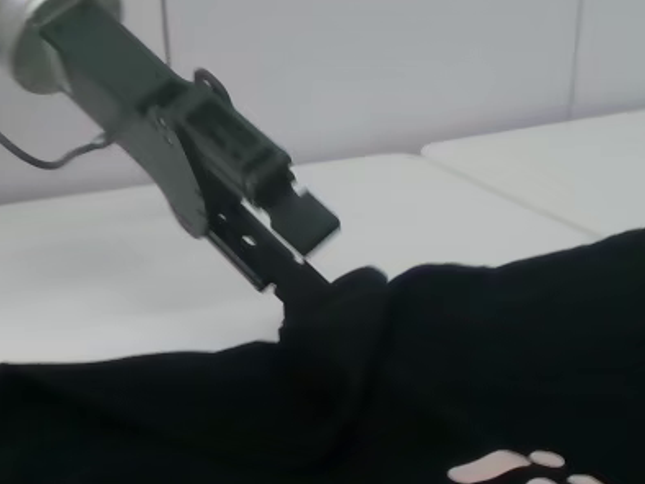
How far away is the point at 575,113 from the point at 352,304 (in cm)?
54.0

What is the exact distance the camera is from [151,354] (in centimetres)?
48.8

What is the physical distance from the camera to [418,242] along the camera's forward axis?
66.0cm

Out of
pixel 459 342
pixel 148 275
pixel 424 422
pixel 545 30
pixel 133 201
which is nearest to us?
pixel 424 422

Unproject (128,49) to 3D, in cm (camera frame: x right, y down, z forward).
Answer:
(-9.2, -9.1, 47.9)

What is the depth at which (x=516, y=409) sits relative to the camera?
1.466 feet

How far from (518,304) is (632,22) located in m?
0.508

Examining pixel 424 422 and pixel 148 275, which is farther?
pixel 148 275

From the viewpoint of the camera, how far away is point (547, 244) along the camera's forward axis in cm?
65.1

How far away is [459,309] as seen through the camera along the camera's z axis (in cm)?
54.4

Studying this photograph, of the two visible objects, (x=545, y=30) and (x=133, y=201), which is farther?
(x=545, y=30)

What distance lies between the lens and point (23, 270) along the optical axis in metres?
0.629

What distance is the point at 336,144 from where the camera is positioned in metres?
0.868

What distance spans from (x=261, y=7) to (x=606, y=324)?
40.7cm

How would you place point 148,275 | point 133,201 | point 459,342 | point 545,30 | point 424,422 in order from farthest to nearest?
1. point 545,30
2. point 133,201
3. point 148,275
4. point 459,342
5. point 424,422

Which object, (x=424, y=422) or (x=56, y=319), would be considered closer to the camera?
(x=424, y=422)

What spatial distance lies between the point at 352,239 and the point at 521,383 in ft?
0.726

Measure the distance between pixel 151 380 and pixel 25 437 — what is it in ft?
0.208

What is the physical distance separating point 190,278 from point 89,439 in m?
0.196

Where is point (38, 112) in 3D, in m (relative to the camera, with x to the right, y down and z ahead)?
(-0.214, -0.098, 0.755)

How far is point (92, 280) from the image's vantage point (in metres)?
0.609

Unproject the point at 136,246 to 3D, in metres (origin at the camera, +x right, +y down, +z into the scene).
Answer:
(-0.125, 0.003, 0.666)

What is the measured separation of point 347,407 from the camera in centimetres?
44.6
